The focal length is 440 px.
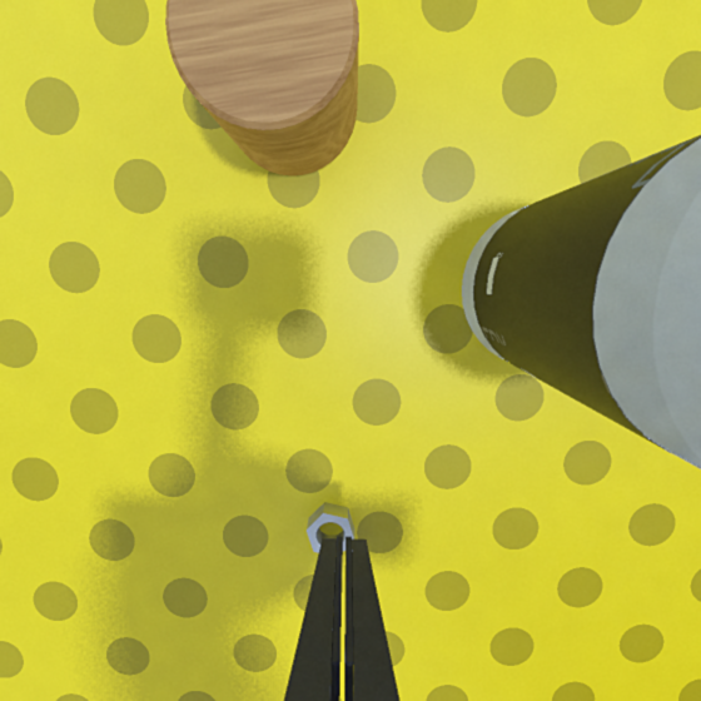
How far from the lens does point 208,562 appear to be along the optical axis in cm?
17.4

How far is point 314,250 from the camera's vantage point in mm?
154

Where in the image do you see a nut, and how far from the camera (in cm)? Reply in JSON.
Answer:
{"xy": [329, 515], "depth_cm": 16.1}

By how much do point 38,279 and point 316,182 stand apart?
0.105m

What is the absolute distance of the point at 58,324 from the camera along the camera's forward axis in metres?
0.159

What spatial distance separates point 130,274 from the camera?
15.5cm

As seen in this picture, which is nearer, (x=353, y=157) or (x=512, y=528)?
(x=353, y=157)

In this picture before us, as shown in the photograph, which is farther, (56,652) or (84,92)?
(56,652)

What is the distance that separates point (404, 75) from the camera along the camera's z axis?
0.144 metres

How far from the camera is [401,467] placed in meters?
0.167

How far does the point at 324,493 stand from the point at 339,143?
0.409 feet

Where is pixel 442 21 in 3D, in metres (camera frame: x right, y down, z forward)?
(0.030, -0.106, 0.141)

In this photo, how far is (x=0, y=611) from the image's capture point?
179mm

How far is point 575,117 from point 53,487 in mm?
232

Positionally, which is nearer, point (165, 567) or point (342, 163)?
point (342, 163)

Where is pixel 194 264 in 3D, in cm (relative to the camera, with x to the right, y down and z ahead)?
(-5.5, -3.0, 15.5)

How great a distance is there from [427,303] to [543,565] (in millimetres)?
115

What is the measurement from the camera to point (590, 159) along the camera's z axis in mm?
148

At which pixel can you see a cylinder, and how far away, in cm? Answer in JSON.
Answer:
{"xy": [272, 74], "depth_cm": 9.9}
